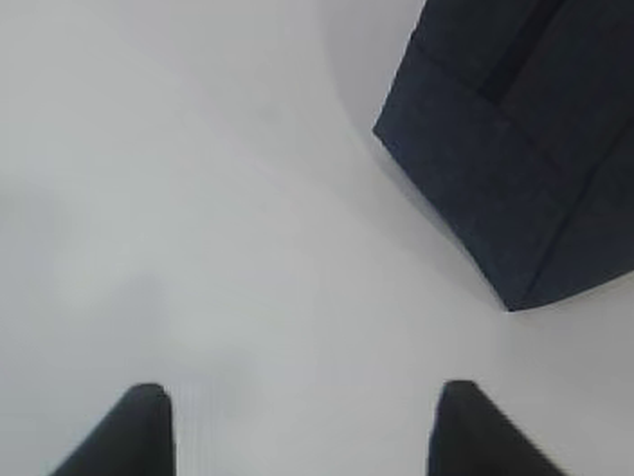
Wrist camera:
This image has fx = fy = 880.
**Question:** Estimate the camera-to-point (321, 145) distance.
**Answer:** Point (321, 145) sits about 43.9 centimeters away.

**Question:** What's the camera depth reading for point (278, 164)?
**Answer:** Roughly 42.9 centimeters.

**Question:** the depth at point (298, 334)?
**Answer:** It's 37.2 centimeters away.

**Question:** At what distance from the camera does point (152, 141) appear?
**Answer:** Depth: 43.3 centimeters.

